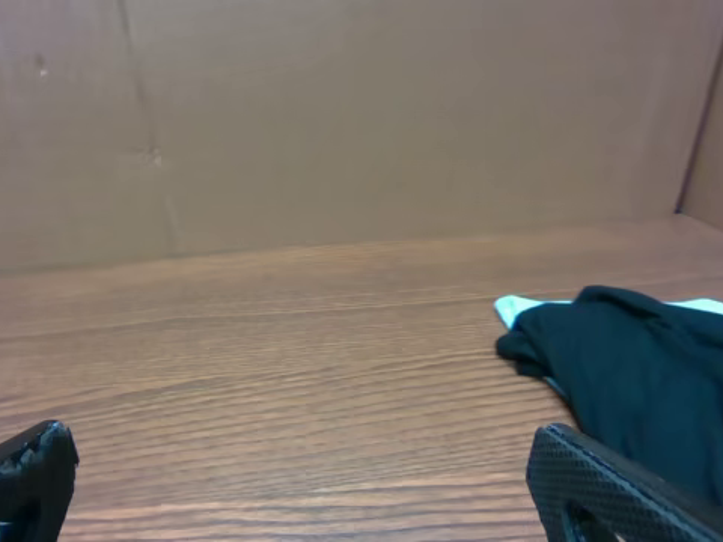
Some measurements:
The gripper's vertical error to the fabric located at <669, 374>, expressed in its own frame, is 11.8 cm down.
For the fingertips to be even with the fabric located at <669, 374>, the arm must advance 18.3 cm.
